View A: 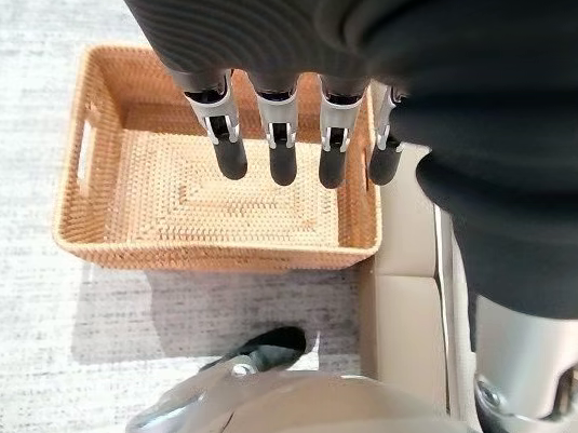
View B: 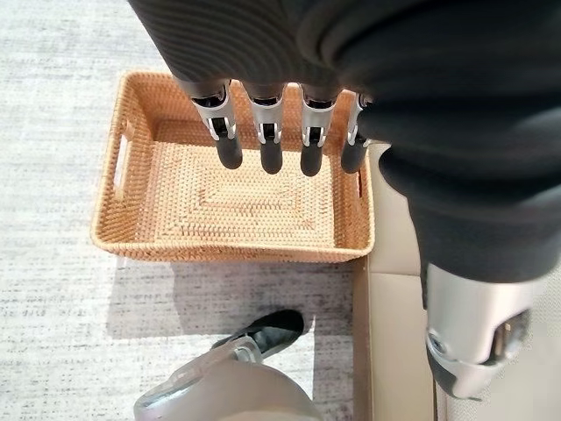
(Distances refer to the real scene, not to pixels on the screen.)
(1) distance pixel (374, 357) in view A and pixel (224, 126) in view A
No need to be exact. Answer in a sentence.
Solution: The vector from pixel (374, 357) in view A to pixel (224, 126) in view A has a length of 36 centimeters.
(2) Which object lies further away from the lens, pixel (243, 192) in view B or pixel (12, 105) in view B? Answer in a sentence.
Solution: Of pixel (243, 192) in view B and pixel (12, 105) in view B, the one sitting further away is pixel (12, 105) in view B.
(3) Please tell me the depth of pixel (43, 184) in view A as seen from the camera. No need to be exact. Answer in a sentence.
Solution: Pixel (43, 184) in view A lies at roughly 63 centimeters from the camera.
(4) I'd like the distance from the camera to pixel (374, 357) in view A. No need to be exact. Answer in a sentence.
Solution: Pixel (374, 357) in view A sits 40 centimeters from the camera.
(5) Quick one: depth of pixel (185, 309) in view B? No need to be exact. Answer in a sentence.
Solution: Pixel (185, 309) in view B has a depth from the camera of 55 centimeters.
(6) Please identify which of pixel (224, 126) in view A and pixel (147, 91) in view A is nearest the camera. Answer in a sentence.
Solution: Looking at pixel (224, 126) in view A and pixel (147, 91) in view A, what sits nearer the lens is pixel (224, 126) in view A.
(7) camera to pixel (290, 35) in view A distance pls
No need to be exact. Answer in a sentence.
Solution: Judging by eye, pixel (290, 35) in view A is 8 centimeters from the camera.
